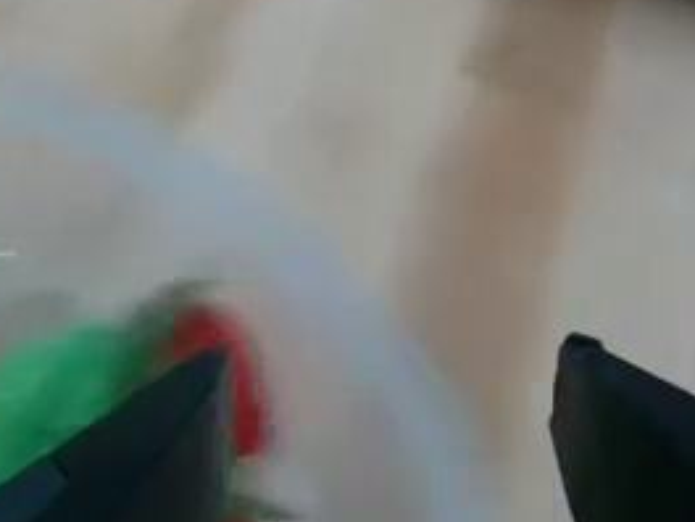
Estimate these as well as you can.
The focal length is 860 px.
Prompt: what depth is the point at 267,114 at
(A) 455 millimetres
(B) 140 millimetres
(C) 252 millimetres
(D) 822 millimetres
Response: (C) 252 millimetres

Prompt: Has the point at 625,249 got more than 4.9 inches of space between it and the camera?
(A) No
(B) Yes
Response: (B) Yes

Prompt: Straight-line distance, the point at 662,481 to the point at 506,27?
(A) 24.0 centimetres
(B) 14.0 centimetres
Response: (A) 24.0 centimetres

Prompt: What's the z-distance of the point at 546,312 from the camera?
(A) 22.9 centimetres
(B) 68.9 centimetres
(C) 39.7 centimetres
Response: (A) 22.9 centimetres

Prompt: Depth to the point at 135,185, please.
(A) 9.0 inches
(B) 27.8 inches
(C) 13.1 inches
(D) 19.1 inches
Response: (A) 9.0 inches

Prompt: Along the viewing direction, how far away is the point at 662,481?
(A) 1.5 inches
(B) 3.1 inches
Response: (B) 3.1 inches

